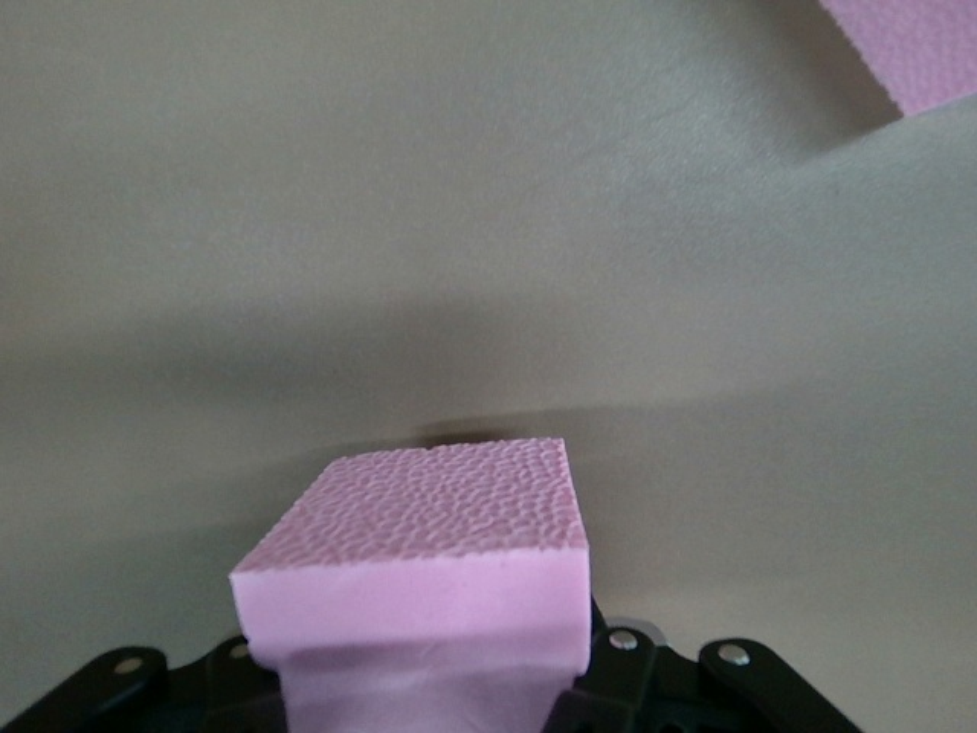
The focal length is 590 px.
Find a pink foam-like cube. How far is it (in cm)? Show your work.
Position in the image: (415, 599)
Edges: (237, 608), (588, 581)
Apparent span = sqrt((588 - 237)**2 + (608 - 581)**2) = 352 px
Physical span ~ 5.8 cm
Depth = focal length * physical span / apparent span = 590 * 5.8 / 352 = 9.7 cm
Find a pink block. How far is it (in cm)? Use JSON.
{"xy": [918, 45], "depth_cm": 15.7}
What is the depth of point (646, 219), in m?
0.170
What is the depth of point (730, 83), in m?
0.162
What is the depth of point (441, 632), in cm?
9.7
